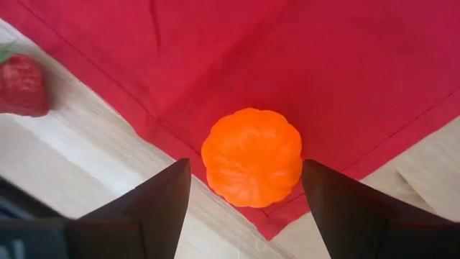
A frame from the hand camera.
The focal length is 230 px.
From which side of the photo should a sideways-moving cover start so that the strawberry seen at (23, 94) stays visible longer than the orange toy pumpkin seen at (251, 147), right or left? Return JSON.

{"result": "right"}

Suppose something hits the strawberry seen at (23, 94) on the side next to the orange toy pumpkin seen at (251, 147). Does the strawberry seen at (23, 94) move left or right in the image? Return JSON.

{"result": "left"}

